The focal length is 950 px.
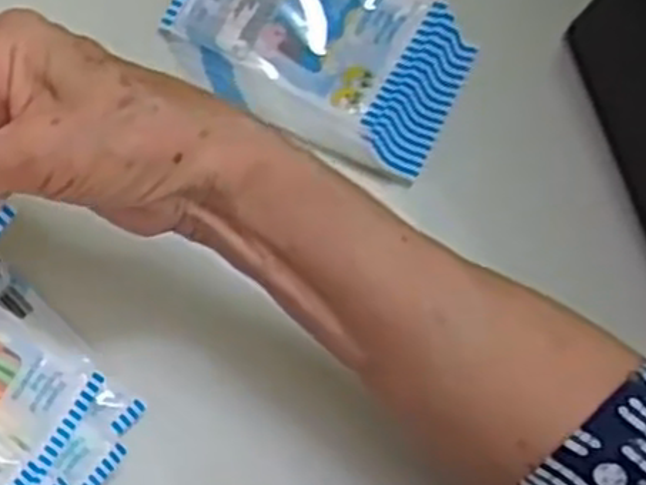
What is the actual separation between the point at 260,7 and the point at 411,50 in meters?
0.067

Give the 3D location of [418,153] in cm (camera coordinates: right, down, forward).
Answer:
(3.6, -3.6, 43.7)

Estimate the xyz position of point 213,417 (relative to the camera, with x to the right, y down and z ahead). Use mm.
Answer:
(-46, 74, 404)

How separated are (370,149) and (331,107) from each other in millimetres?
25

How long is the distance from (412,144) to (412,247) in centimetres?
11.6

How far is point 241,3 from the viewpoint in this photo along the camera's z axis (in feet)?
1.438

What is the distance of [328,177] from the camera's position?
32.5 centimetres

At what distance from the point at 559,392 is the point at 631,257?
0.147m

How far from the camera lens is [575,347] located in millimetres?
334

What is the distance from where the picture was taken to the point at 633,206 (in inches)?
17.75

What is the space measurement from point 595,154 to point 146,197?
0.745ft

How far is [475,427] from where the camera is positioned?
333 mm

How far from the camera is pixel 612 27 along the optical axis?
432mm

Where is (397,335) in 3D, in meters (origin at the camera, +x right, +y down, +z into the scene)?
(0.022, 0.031, 0.327)

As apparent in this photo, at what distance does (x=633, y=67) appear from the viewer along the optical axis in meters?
0.429

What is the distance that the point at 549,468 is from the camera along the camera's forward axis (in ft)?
1.072

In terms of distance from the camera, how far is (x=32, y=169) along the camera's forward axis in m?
0.293
